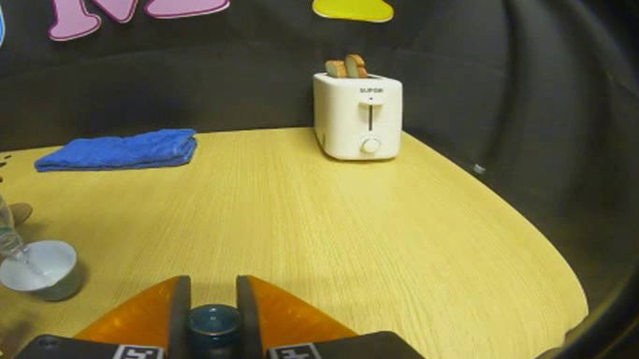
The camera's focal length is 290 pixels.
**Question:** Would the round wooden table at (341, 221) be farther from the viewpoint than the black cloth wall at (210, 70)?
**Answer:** no

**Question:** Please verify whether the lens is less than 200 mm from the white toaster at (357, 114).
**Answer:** no

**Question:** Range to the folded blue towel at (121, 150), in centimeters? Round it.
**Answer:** Estimated at 44 cm.

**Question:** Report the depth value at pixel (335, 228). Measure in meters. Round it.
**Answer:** Maybe 0.30 m.

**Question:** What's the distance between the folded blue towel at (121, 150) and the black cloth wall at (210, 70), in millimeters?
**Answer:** Approximately 253 mm.

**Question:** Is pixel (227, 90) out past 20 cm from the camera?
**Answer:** yes

